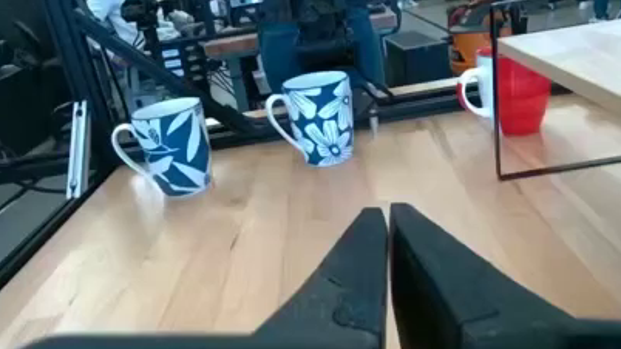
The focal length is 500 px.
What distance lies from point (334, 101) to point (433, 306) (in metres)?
0.56

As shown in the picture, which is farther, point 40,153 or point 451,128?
point 40,153

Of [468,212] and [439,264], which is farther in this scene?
[468,212]

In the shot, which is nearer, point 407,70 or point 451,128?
point 451,128

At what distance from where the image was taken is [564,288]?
35.0cm

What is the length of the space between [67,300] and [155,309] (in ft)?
0.32

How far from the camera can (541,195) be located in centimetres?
47.6

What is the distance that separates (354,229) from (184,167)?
541 mm

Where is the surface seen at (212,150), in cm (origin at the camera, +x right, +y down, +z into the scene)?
(-15.1, -3.8, 78.0)

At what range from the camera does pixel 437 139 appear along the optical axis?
25.81 inches

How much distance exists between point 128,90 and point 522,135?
0.59m

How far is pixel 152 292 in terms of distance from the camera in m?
0.44

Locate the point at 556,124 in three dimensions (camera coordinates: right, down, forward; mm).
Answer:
(321, -66, 635)

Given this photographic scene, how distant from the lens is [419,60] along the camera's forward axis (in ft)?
8.73

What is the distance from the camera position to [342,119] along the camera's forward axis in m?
0.63

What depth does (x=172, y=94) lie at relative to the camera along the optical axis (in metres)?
0.77

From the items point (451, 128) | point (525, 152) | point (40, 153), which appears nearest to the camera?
point (525, 152)

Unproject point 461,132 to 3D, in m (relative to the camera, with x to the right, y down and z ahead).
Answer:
(0.203, -0.058, 0.664)

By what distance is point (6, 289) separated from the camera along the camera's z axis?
494 mm

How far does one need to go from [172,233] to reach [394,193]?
0.24m

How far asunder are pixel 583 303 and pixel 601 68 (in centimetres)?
15.7

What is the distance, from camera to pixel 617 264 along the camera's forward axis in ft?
1.19

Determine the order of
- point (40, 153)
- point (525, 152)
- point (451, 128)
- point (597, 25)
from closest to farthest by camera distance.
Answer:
point (597, 25) < point (525, 152) < point (451, 128) < point (40, 153)
